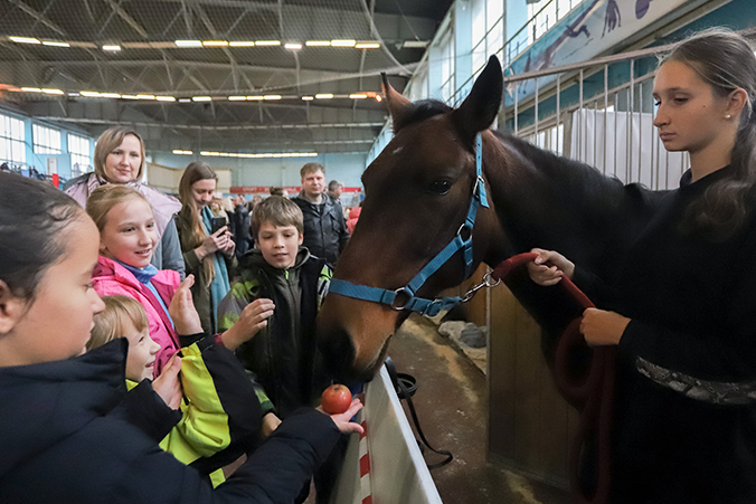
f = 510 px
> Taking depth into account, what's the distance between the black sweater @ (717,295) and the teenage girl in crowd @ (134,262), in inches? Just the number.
57.2
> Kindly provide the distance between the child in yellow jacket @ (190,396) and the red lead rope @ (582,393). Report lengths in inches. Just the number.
34.3
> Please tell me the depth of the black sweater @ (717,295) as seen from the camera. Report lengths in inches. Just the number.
37.1
